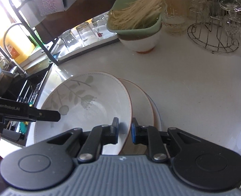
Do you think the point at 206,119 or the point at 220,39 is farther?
the point at 220,39

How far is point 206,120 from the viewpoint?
0.181m

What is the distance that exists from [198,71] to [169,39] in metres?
0.144

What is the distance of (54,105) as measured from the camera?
0.683 ft

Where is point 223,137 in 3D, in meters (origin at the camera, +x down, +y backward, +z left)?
(0.071, -0.152, -0.172)

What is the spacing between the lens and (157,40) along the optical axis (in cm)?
26.9

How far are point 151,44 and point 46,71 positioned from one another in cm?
49.6

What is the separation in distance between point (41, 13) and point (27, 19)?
2.40 inches

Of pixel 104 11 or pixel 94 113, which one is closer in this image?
pixel 94 113

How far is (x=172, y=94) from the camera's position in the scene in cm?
23.2

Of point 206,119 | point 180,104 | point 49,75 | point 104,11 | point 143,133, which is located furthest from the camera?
point 49,75

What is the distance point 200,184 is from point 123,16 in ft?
1.035

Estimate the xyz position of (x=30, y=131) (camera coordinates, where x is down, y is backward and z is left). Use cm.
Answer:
(11.2, -32.1, 28.9)

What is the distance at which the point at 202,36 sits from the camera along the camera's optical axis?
27.8cm

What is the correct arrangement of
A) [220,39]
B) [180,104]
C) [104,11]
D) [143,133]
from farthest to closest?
[104,11]
[220,39]
[180,104]
[143,133]

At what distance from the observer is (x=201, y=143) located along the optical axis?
61mm

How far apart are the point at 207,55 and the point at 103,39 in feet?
1.094

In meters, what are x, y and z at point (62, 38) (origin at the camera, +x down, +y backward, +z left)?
(-0.231, -0.422, 0.230)

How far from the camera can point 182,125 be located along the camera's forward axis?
194 mm

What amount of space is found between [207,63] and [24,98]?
0.808 meters

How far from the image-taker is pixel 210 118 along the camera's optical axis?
17.9cm

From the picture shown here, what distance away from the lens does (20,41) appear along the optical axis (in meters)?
0.552

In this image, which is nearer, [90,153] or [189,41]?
[90,153]
